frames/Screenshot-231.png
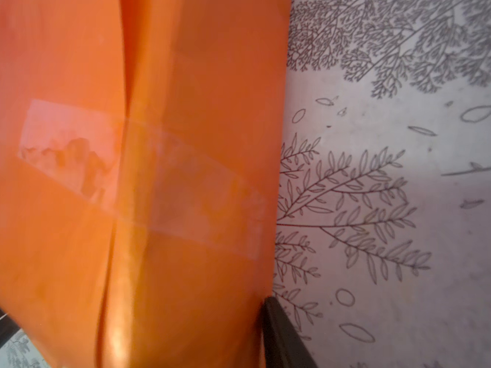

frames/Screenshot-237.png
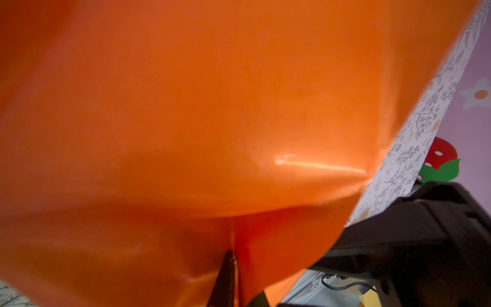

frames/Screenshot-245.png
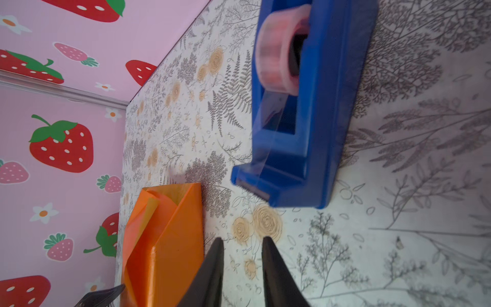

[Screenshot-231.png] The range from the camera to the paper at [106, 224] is 5.5 centimeters.
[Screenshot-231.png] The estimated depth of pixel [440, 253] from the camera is 8.9 centimeters.
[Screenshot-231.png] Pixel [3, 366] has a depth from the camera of 23.5 centimeters.
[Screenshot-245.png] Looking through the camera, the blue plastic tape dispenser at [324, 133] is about 11.1 centimeters away.
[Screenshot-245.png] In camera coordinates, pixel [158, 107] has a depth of 45.4 centimeters.
